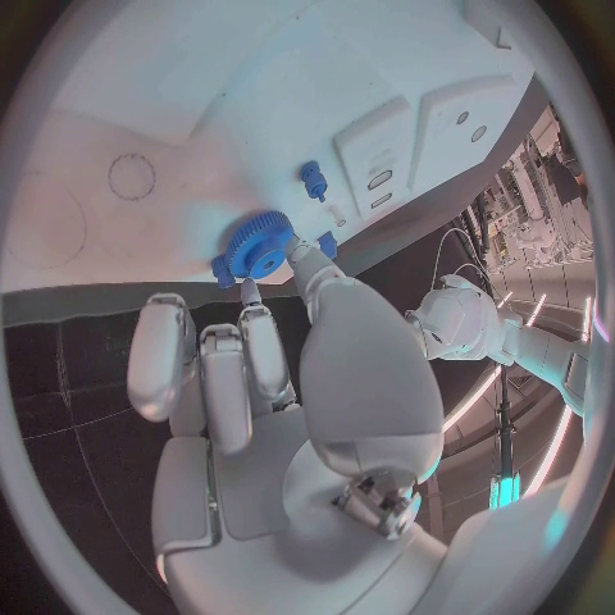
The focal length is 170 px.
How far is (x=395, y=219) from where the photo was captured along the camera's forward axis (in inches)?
9.82

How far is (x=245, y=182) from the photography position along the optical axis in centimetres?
8.9

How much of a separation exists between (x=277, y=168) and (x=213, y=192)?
1.54 inches

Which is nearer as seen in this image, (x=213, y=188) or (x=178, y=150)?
(x=178, y=150)

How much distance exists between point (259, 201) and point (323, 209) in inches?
2.66

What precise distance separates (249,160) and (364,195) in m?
0.11

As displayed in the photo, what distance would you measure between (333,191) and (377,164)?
1.58 inches

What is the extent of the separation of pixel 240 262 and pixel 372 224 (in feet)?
0.66

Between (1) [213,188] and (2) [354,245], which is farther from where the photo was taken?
(2) [354,245]

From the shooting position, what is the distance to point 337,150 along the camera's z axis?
3.61 inches

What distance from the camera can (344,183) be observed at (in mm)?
126

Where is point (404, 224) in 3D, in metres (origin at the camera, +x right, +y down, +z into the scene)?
(0.204, -0.132, 0.294)

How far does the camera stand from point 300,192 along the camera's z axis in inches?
4.68

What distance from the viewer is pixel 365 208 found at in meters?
0.16

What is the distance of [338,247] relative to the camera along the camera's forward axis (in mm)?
269

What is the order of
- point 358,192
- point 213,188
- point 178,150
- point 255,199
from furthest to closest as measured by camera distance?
point 358,192, point 255,199, point 213,188, point 178,150

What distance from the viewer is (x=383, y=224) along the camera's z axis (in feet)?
0.84

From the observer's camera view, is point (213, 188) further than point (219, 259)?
No

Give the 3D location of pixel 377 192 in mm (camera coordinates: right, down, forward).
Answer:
(72, -87, 142)

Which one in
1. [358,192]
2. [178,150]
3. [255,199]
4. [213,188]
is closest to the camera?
[178,150]

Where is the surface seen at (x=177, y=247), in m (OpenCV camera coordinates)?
(-0.091, -0.035, 0.105)

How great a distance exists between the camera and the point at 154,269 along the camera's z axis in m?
0.11

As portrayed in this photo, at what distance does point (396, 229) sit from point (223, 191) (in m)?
0.33
